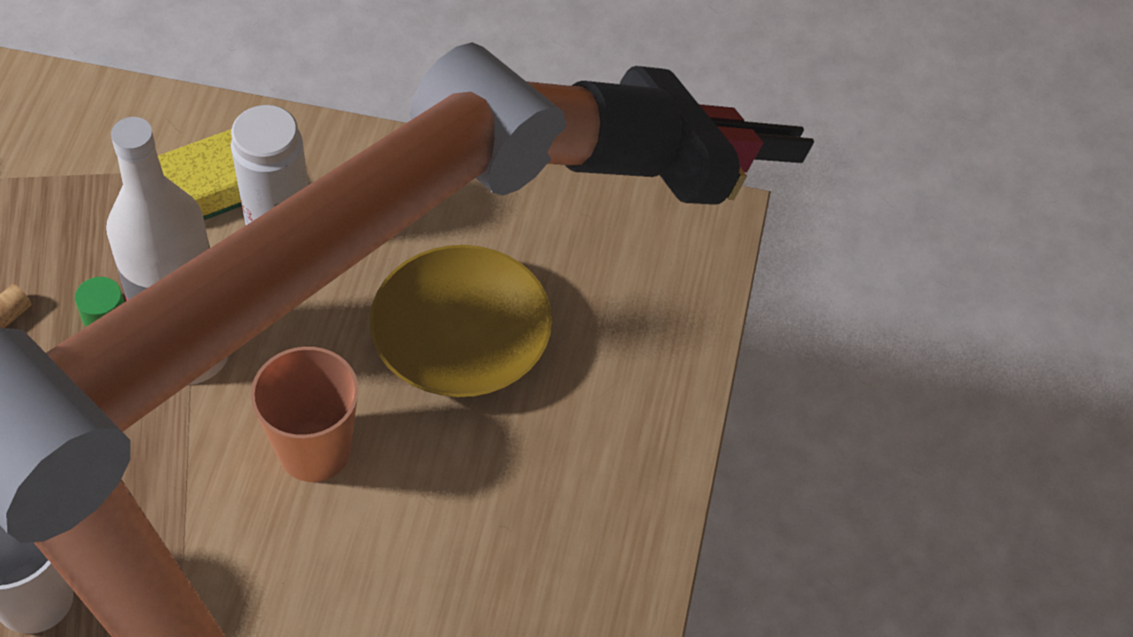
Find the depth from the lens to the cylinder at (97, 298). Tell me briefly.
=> About 165 cm.
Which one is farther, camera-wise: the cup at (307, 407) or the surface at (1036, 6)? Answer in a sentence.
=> That would be the surface at (1036, 6).
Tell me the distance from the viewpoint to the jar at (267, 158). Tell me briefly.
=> 161 cm, roughly.
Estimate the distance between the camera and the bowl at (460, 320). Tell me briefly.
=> About 168 cm from the camera.
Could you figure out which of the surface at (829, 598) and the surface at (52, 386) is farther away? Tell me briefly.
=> The surface at (829, 598).
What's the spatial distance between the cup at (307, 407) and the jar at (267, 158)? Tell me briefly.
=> Somewhere around 21 cm.
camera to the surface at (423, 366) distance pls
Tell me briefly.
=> Depth: 165 cm.
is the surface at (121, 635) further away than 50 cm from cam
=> yep
